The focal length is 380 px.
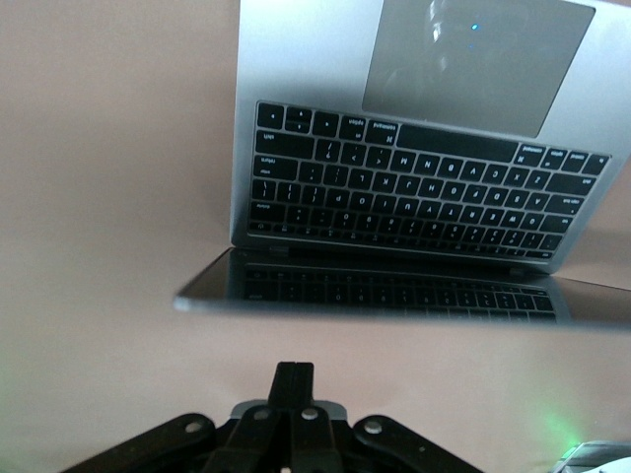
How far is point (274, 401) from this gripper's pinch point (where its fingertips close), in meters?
0.038

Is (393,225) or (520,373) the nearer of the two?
(393,225)

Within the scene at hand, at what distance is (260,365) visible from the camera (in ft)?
1.303

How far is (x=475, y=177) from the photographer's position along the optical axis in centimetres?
29.6

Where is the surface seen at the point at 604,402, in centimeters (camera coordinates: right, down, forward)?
(37.2, 21.0, 49.2)

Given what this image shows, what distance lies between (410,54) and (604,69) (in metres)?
0.137

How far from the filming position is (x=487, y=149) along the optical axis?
0.283 m

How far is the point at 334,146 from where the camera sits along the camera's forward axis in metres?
0.273

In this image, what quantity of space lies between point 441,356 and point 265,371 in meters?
0.190

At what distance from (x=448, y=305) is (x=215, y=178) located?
0.206 m

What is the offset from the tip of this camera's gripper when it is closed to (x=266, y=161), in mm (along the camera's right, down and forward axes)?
(-27, -120, 111)

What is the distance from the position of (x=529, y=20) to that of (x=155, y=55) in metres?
0.236

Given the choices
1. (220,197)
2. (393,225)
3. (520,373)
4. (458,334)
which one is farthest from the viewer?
(520,373)

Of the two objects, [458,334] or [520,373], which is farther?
[520,373]

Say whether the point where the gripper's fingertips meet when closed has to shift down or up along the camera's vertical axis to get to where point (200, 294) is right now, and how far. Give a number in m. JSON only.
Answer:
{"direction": "up", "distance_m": 0.022}

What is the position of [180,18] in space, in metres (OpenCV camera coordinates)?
(-0.082, -0.133, 0.226)

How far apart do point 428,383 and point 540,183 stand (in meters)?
0.255

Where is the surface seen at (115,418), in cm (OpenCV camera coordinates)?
(-22.9, 20.1, 42.8)

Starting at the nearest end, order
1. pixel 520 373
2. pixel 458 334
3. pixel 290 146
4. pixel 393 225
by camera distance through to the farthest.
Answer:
1. pixel 290 146
2. pixel 393 225
3. pixel 458 334
4. pixel 520 373

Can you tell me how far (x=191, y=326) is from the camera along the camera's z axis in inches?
14.22

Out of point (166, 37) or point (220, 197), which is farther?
point (220, 197)

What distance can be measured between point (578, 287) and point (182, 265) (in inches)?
14.49

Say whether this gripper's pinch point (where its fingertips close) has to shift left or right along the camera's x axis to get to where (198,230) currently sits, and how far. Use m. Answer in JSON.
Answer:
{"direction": "left", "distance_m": 0.085}

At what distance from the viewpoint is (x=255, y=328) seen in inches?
14.51

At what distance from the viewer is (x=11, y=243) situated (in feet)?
0.979

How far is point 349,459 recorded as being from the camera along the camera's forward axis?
10.7 centimetres

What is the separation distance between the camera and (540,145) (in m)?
0.285
